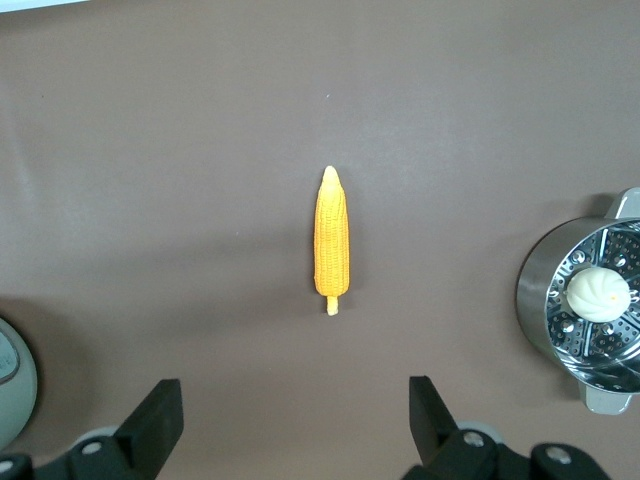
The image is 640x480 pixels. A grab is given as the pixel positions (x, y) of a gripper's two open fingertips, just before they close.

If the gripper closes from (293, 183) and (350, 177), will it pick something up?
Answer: No

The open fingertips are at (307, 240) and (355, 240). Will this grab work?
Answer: Yes

